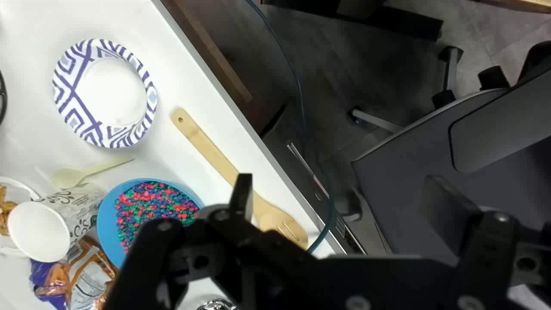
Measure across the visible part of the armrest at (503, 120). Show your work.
Actual size ≈ 8.3 cm
Edges: (493, 100), (518, 151)
Size in pixels = √((518 − 493)² + (151 − 100)²) = 57 px
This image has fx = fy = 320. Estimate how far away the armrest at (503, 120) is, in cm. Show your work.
Distance from the camera = focal length × actual size ÷ size in pixels = 320 × 8.3 ÷ 57 = 46.6 cm
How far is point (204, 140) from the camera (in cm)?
45.7
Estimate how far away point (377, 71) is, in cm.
113.7
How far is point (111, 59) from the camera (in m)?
0.438
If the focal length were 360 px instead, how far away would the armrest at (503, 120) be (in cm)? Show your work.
Distance from the camera = focal length × actual size ÷ size in pixels = 360 × 8.3 ÷ 57 = 52.4 cm
